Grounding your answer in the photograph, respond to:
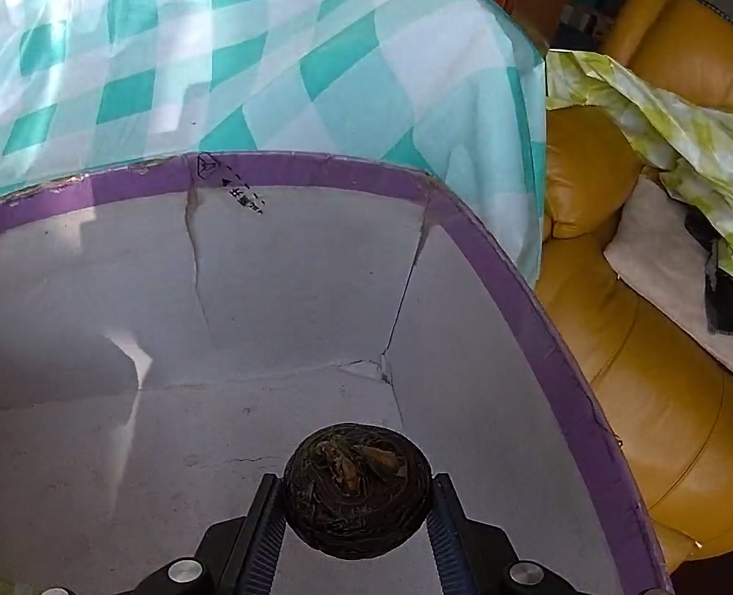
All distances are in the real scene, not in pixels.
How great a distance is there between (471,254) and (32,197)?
15.2 centimetres

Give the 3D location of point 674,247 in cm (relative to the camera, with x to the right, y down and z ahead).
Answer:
(56.7, -11.9, 69.2)

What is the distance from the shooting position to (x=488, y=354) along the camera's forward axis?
0.444ft

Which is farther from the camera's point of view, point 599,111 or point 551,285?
point 599,111

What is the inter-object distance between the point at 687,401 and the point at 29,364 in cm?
77.4

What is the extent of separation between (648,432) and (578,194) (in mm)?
383

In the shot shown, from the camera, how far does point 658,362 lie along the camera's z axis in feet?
1.90

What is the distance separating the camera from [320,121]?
0.24 metres

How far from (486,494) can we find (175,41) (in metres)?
0.45

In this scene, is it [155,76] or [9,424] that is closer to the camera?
[9,424]

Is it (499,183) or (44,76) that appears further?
(44,76)

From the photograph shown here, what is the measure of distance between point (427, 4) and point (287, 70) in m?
0.11

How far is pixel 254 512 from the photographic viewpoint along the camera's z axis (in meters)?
0.09

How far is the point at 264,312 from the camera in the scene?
192mm

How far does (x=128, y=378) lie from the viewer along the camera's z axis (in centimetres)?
19.4

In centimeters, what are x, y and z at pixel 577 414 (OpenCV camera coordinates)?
(5.2, 2.7, 9.9)

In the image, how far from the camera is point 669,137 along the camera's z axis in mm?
645

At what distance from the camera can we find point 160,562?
0.15m

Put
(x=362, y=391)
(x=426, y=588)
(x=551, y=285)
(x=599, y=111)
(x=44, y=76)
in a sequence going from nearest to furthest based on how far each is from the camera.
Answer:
1. (x=426, y=588)
2. (x=362, y=391)
3. (x=44, y=76)
4. (x=551, y=285)
5. (x=599, y=111)

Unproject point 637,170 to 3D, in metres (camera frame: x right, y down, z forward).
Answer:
(0.575, -0.298, 0.815)

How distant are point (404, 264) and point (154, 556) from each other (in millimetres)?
162

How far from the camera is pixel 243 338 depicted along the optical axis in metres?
0.20

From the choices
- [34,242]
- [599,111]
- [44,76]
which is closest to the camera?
[34,242]
